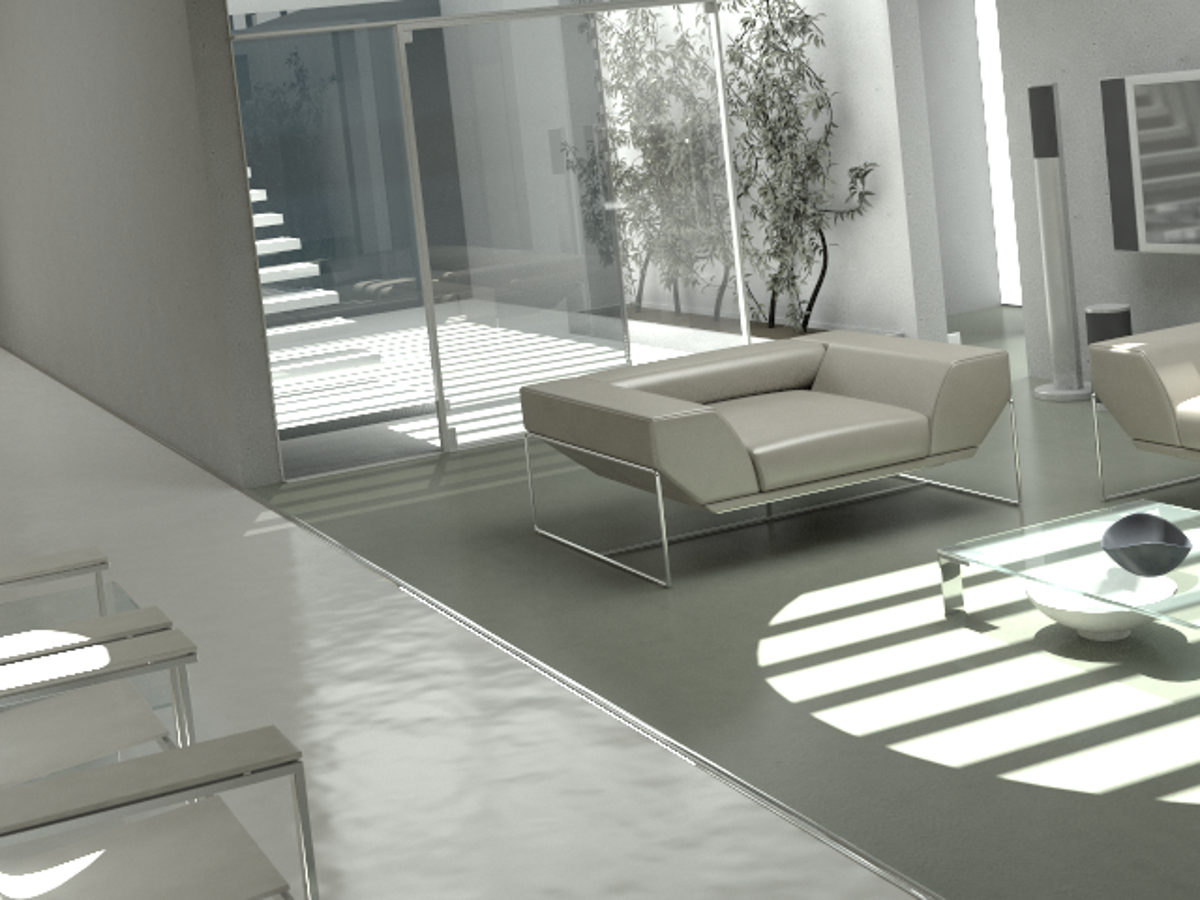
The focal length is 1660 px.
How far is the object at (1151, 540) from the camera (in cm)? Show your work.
Endpoints: (1121, 517), (1173, 569)
Real size ≈ 19.7 cm
Size in the image = √((1173 − 1121)² + (569 − 517)²) = 74 px
Distance = focal length × real size / size in the image = 1660 × 19.7 / 74 = 441.9 cm
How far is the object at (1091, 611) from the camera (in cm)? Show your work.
Endpoints: (1025, 587), (1144, 621)
Real size ≈ 34.3 cm
Size in the image = √((1144 − 1025)² + (621 − 587)²) = 124 px
Distance = focal length × real size / size in the image = 1660 × 34.3 / 124 = 459.2 cm
